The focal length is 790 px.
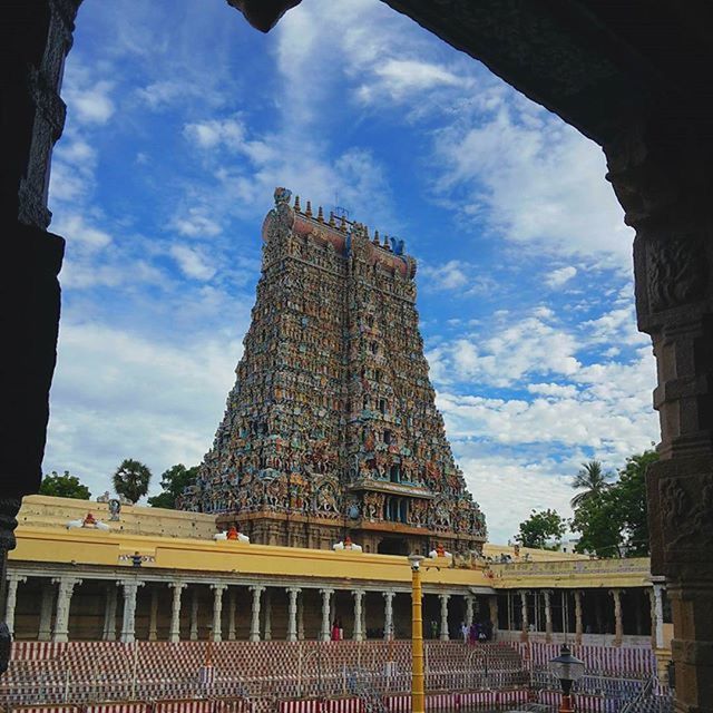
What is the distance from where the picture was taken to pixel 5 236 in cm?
193

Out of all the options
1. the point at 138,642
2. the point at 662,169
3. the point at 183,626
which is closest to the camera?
the point at 662,169

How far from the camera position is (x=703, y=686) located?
12.0 feet

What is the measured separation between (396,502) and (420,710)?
29.7 metres

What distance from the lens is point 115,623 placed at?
27719mm

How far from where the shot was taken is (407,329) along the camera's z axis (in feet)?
165

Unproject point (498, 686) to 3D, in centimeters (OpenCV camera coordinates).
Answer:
(458, 1065, 2544)

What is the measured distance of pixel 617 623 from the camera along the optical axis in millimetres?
30609

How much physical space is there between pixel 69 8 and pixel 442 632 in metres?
34.6

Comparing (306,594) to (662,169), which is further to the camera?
(306,594)

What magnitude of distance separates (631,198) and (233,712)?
18.0 meters

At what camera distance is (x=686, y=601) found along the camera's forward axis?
12.5 ft

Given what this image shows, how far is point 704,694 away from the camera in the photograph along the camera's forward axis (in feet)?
12.0

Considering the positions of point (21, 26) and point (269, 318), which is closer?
point (21, 26)

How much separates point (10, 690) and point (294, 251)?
3173 centimetres

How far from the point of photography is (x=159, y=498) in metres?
57.4

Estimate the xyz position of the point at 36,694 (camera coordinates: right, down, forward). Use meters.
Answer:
(-7.10, 7.49, 17.48)

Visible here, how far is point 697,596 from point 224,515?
124ft

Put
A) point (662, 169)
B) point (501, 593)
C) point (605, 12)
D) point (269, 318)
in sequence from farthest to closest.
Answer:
point (269, 318), point (501, 593), point (662, 169), point (605, 12)

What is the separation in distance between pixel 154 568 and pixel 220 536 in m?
4.91

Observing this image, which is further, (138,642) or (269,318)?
(269,318)

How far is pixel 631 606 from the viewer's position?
3800 cm

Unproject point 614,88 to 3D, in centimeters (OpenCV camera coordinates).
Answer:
(132, -137, 402)
